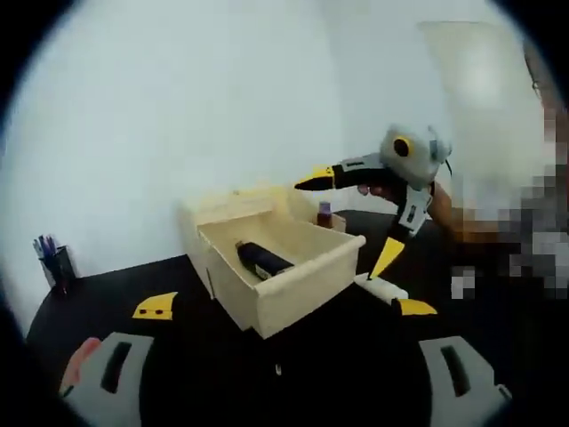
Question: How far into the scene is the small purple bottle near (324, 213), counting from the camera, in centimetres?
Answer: 44.5

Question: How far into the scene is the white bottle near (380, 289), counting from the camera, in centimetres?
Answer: 23.0

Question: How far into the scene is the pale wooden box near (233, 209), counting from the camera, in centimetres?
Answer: 26.5

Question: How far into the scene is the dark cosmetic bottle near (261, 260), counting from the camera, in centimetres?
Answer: 20.4

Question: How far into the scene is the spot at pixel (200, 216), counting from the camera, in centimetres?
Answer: 23.4

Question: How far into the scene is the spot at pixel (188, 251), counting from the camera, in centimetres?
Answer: 36.9

